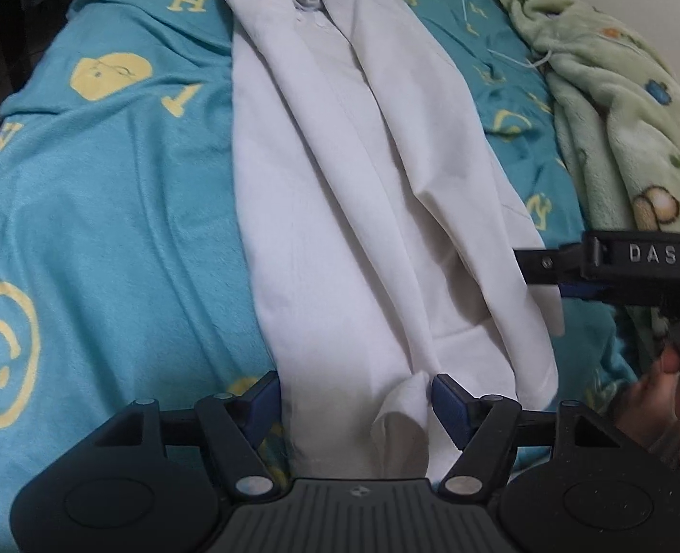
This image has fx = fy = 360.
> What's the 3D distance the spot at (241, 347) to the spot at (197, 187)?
91 millimetres or so.
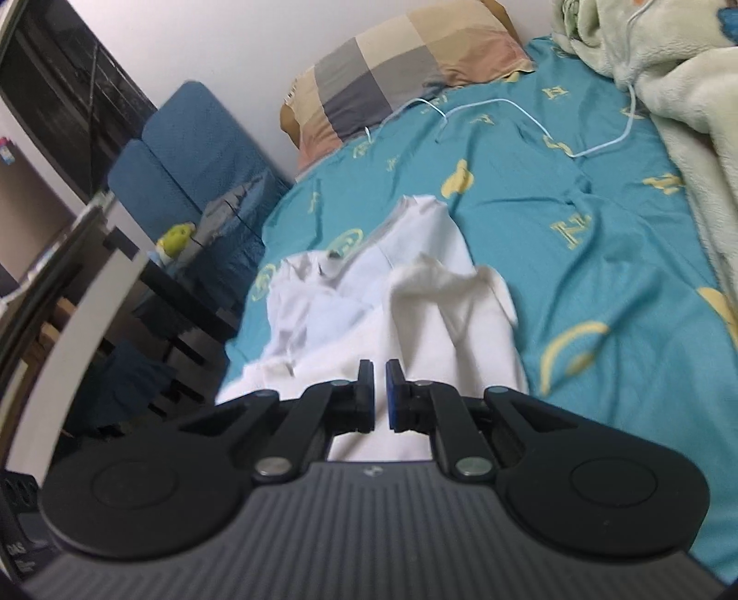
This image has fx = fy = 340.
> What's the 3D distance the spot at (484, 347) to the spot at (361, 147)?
676 millimetres or so.
